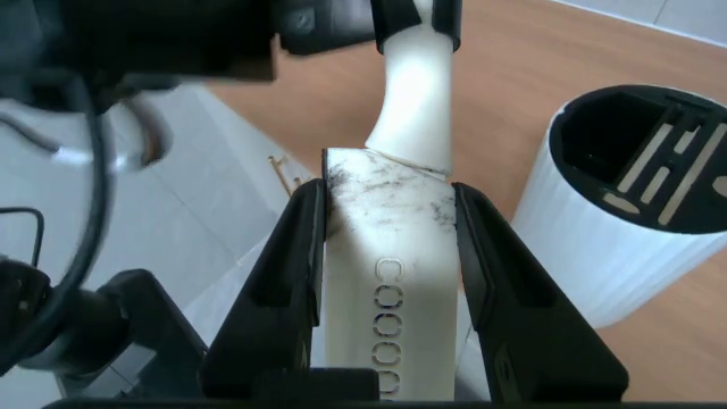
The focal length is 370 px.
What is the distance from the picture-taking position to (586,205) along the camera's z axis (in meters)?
0.271

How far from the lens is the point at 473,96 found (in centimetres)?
66.3

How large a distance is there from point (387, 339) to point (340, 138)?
1.780 feet

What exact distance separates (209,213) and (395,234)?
1.148 metres

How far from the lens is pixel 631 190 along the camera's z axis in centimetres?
27.5

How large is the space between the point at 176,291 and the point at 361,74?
98.9cm

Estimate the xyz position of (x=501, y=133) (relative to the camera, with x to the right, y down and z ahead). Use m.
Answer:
(0.227, -0.115, 0.597)

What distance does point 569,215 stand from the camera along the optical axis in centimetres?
28.7

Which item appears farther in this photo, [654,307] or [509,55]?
[509,55]

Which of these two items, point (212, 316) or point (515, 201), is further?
point (212, 316)

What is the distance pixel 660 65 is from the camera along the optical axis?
2.074ft

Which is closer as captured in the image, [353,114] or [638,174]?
[638,174]

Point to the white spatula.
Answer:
[397,283]

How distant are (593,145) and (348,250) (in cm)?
29.2

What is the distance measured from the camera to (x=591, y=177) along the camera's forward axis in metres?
0.287

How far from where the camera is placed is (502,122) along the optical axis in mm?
613

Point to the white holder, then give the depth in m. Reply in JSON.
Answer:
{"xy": [615, 250], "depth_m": 0.274}

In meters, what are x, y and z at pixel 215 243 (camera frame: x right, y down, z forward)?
(-0.502, 0.136, 1.269)

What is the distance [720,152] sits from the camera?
0.279 m
